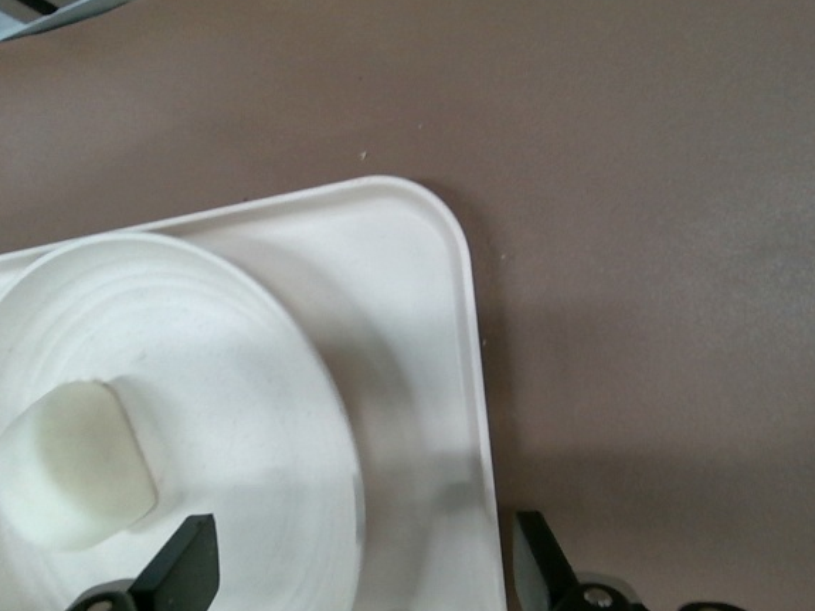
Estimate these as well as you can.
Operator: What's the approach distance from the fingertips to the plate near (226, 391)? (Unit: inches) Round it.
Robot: 2 inches.
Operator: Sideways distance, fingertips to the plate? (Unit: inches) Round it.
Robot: 2 inches to the left.
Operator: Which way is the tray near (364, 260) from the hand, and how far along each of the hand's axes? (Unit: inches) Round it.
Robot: 0 inches to the left, 3 inches up, 2 inches forward.
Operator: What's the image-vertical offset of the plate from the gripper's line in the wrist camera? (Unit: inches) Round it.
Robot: 1 inch up.
